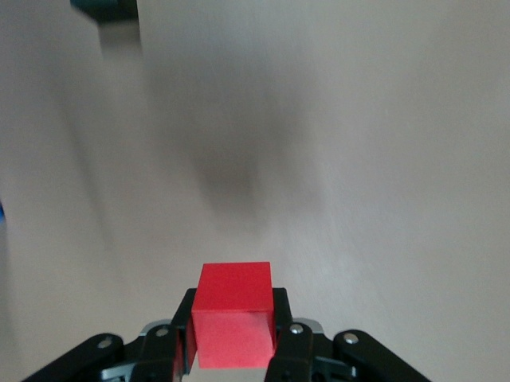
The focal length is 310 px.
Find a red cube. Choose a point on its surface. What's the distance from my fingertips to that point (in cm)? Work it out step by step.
Where the fingertips would meet: at (236, 304), depth: about 16.4 cm
Red cube: at (233, 312), depth: about 12.6 cm
Forward = object depth - fingertip depth = 12.6 - 16.4 = -3.8 cm
Right of the fingertips: about 0.1 cm
Down from the fingertips: about -1.0 cm
Straight-line distance = sqrt(forward^2 + right^2 + down^2) = sqrt((-3.8)^2 + 0.1^2 + (-1.0)^2) = 3.9 cm
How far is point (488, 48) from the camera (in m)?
0.227
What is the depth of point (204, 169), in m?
0.255
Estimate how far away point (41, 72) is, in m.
0.257
